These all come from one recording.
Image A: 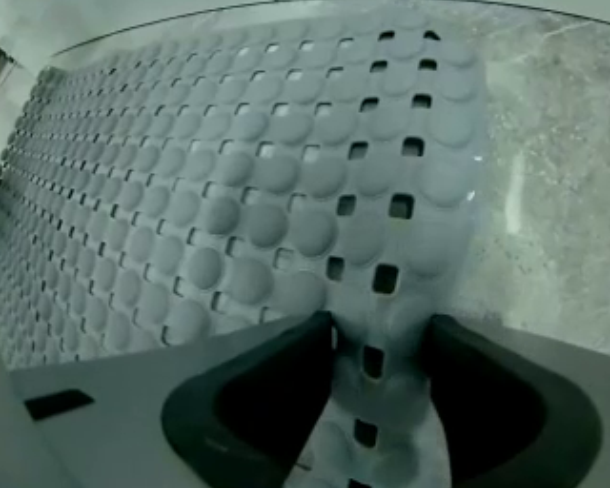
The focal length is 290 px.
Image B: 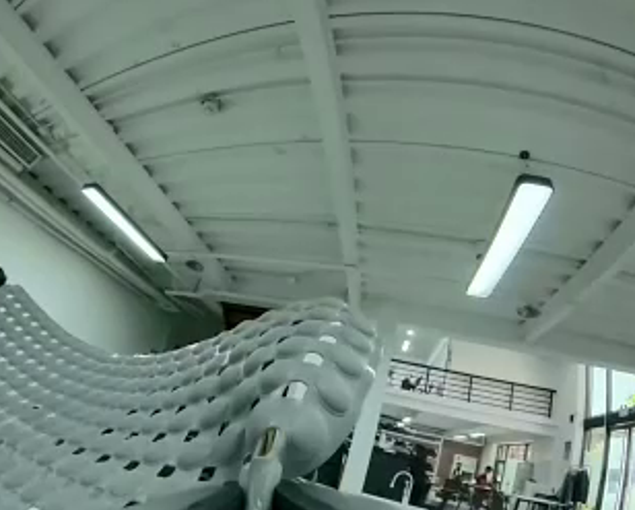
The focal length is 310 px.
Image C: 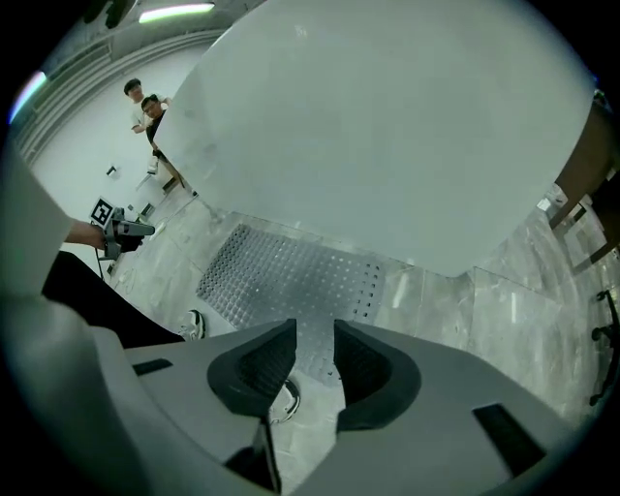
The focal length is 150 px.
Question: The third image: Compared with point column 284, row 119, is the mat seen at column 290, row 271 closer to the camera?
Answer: No

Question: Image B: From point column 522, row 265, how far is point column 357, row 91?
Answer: Close to 1.84 m.

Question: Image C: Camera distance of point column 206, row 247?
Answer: It's 0.66 m away.

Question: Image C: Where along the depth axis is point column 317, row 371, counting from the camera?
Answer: Close to 0.31 m.

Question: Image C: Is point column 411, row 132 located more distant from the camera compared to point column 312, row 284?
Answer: No

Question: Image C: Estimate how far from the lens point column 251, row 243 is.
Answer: Its depth is about 0.59 m.

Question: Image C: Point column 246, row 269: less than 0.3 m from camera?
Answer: No

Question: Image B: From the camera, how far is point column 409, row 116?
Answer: Approximately 1.68 m.

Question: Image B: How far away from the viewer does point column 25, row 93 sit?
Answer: About 1.71 m.

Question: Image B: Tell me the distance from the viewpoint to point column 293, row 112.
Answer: Its depth is about 1.81 m.

